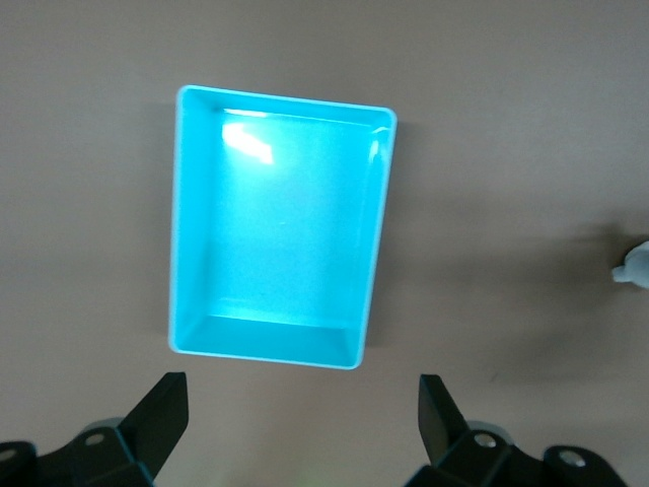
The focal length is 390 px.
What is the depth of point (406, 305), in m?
0.596
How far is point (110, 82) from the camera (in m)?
0.516
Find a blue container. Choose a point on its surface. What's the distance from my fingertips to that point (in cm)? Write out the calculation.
Where the fingertips would meet: at (303, 396), depth: about 16.4 cm
Blue container: at (280, 185), depth: about 55.0 cm
Ahead = object depth - fingertip depth = 55.0 - 16.4 = 38.6 cm
Right of the fingertips: about -5.6 cm
Down from the fingertips: about -15.0 cm
Distance = sqrt(ahead^2 + right^2 + down^2) = sqrt(38.6^2 + (-5.6)^2 + (-15.0)^2) = 41.8 cm
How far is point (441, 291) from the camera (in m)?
0.592
